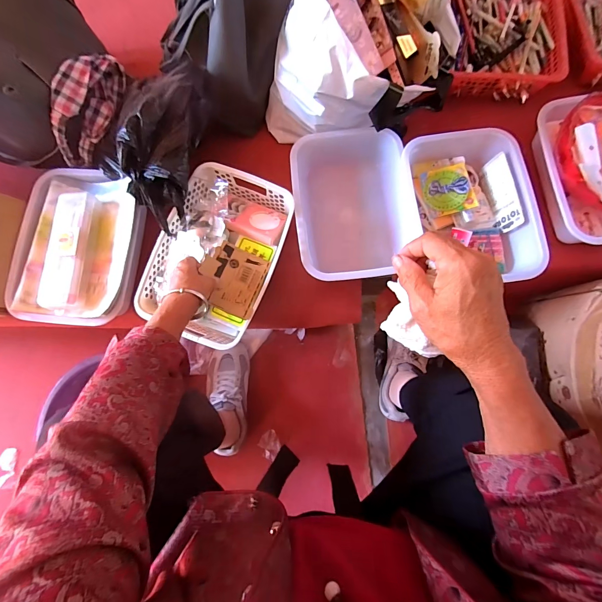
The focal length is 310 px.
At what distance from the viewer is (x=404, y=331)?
0.938 ft

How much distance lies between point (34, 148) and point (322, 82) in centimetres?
54.7

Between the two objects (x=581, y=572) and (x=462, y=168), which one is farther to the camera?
(x=462, y=168)

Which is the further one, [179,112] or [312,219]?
[312,219]

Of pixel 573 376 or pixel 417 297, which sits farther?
pixel 573 376

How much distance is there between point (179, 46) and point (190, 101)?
0.141 metres

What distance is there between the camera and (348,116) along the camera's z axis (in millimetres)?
574

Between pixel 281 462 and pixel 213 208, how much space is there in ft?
1.389

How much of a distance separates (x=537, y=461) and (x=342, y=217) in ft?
1.683

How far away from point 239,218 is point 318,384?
416 mm

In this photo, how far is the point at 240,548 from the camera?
25.0 cm

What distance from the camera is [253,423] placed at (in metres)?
0.725

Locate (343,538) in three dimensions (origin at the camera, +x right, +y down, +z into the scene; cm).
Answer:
(3.6, 20.0, 26.5)

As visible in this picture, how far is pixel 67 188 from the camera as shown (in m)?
0.605

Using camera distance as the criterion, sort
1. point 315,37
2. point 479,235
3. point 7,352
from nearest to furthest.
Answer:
1. point 315,37
2. point 479,235
3. point 7,352

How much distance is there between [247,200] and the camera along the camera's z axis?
61.7 centimetres

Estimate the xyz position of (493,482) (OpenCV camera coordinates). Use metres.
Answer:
(0.154, 0.145, 0.251)

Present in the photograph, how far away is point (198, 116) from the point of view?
545 millimetres

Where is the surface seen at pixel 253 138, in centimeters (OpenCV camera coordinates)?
(-10.3, -35.4, 68.2)

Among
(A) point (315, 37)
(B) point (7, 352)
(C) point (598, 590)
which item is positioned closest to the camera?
(C) point (598, 590)

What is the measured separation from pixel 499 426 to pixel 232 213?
522 mm

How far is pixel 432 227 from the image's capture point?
61.2 centimetres

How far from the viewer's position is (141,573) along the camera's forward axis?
209mm
